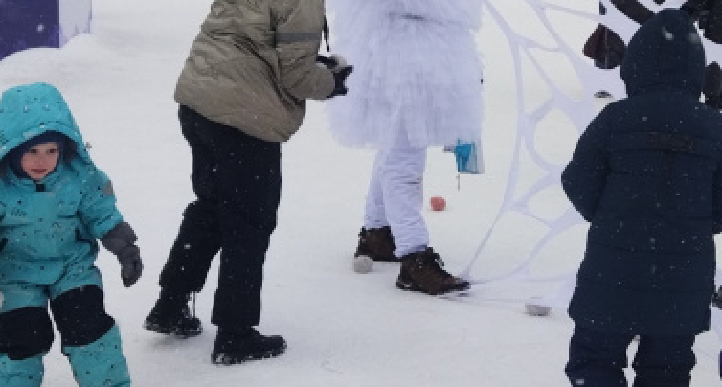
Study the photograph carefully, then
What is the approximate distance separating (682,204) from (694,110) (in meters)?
0.25

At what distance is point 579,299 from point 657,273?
0.23 metres

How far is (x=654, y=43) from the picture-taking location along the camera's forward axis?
3.50 meters

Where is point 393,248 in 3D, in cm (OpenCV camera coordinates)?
(15, 24, 608)

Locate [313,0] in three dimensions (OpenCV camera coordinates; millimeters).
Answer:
(-165, -662, 4638)

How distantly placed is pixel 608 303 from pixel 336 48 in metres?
2.43

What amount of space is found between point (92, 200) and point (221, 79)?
27.0 inches

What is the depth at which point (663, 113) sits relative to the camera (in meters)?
3.47

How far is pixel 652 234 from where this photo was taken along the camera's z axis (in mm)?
3491

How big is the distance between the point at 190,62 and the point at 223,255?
0.67 meters

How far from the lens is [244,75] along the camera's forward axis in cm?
452

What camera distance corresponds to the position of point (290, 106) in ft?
15.2

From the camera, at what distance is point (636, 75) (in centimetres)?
352

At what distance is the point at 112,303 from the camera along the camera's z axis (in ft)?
17.8

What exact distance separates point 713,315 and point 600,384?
1.43m

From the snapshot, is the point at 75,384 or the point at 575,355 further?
the point at 75,384

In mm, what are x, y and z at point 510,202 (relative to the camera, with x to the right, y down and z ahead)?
(604, 34, 5475)

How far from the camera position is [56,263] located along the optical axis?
405cm

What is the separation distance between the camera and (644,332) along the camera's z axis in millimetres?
3521
